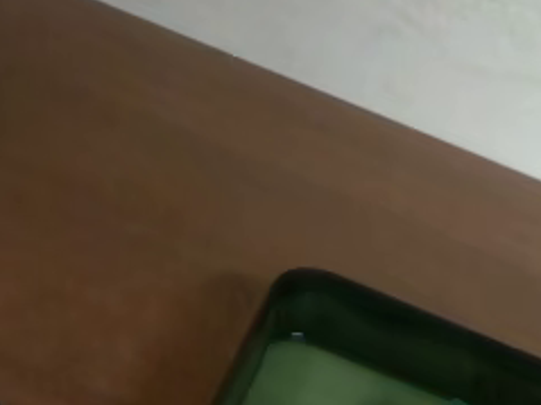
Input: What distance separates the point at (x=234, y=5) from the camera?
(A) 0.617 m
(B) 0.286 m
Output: (A) 0.617 m
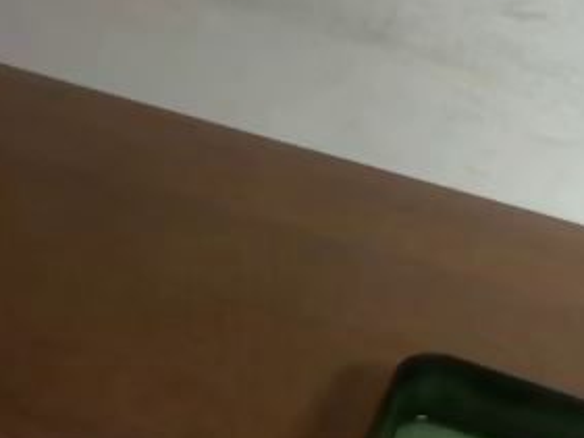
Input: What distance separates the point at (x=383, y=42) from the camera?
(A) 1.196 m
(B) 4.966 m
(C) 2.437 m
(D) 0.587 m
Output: (D) 0.587 m
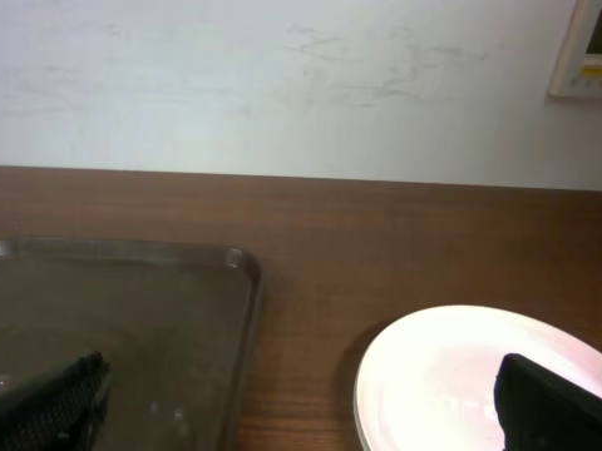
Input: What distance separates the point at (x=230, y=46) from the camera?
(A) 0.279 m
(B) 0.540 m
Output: (B) 0.540 m
